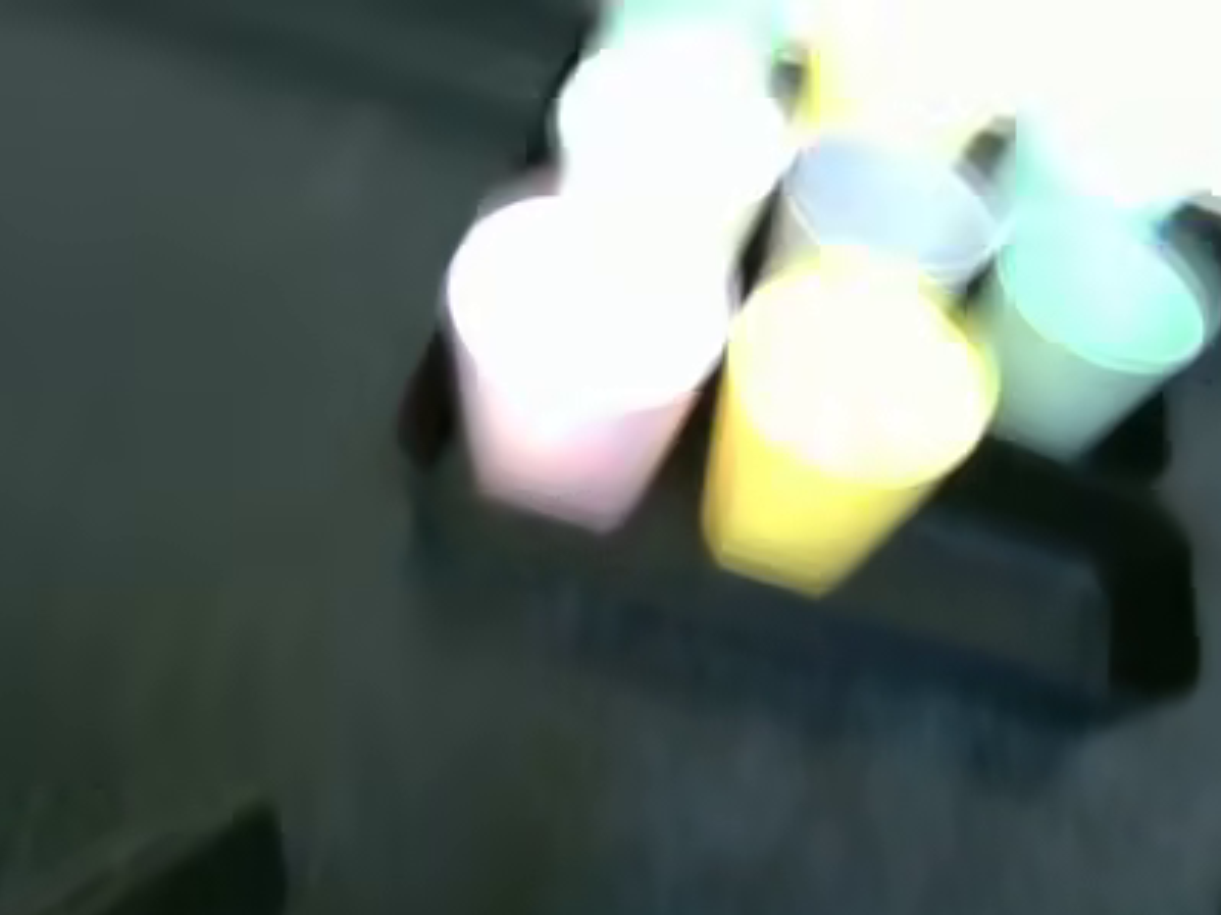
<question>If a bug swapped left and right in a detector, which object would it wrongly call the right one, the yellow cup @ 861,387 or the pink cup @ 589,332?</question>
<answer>The pink cup</answer>
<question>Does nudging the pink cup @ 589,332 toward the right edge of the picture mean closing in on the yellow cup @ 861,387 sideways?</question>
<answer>Yes</answer>
